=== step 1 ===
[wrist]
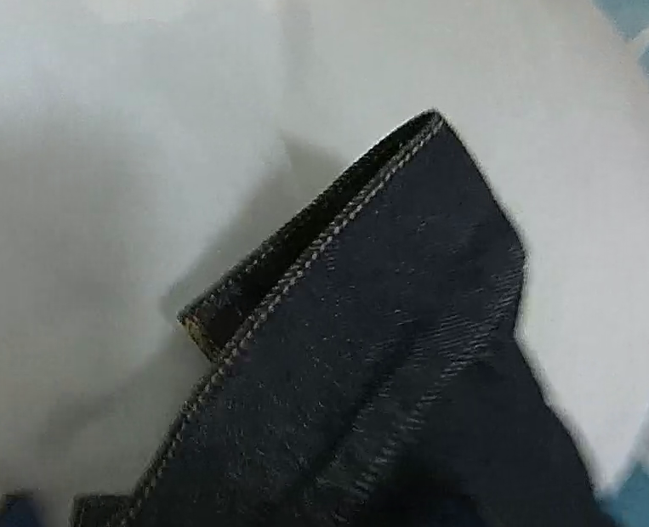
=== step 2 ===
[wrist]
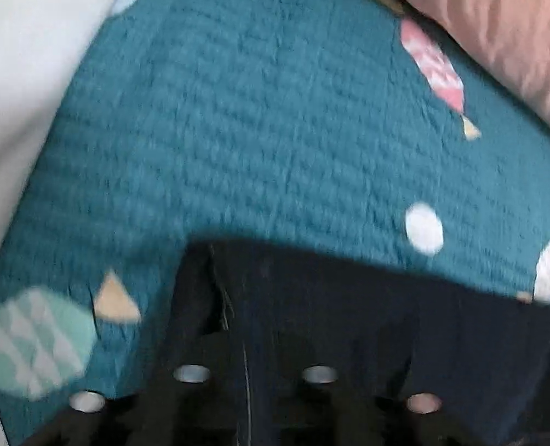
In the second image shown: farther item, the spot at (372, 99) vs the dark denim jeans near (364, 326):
The spot at (372, 99).
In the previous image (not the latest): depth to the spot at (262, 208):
148 millimeters.
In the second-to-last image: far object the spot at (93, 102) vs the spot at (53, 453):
The spot at (93, 102).
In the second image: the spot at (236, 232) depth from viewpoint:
205 millimeters.
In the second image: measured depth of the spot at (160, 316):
182 millimeters.
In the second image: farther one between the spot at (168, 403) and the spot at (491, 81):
The spot at (491, 81).
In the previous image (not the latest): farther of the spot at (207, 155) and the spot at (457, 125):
The spot at (457, 125).
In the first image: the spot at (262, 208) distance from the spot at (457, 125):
95 millimeters.
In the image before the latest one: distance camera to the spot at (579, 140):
224 millimeters.
